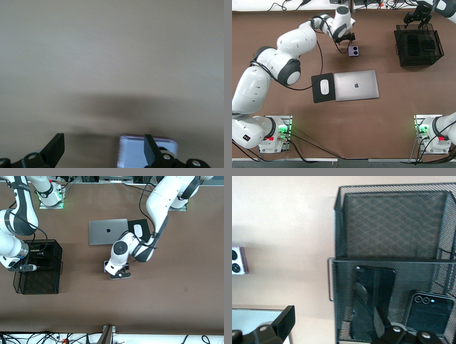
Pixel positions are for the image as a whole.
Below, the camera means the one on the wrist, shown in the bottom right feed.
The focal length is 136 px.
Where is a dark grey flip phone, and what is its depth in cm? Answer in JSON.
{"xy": [429, 313], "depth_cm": 24.3}
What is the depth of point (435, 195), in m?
0.32
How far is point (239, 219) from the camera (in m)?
0.39
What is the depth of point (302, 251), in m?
0.39
